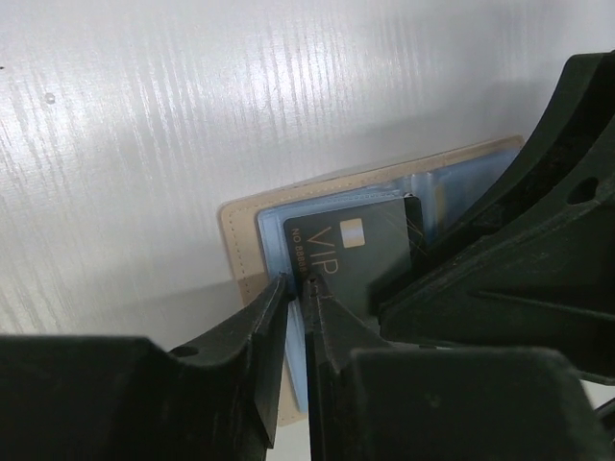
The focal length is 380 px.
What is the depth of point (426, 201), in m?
0.171
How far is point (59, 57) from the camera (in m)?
0.114
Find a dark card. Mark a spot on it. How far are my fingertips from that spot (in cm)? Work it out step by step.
Where the fingertips would meet: pixel (293, 282), depth: about 14.9 cm
Dark card: pixel (363, 245), depth: about 15.5 cm
Forward = object depth - fingertip depth = 15.5 - 14.9 = 0.6 cm
Right of the fingertips: about 2.8 cm
Down from the fingertips: about -1.5 cm
Distance = sqrt(forward^2 + right^2 + down^2) = sqrt(0.6^2 + 2.8^2 + (-1.5)^2) = 3.2 cm
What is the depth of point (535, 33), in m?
0.185
